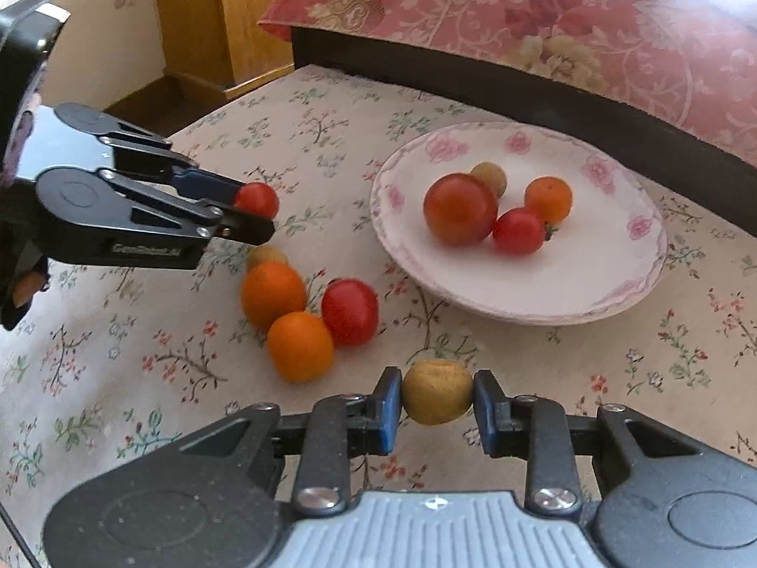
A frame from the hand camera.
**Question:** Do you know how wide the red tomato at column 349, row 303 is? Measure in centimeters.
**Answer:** 2.9 cm.

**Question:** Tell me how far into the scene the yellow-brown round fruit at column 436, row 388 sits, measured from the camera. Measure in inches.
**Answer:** 5.2 in.

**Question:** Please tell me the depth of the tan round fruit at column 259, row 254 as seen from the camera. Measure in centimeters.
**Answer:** 21.6 cm.

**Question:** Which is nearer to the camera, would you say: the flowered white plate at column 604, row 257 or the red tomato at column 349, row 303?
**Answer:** The red tomato.

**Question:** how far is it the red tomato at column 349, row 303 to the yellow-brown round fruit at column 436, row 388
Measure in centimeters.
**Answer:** 7.8 cm.

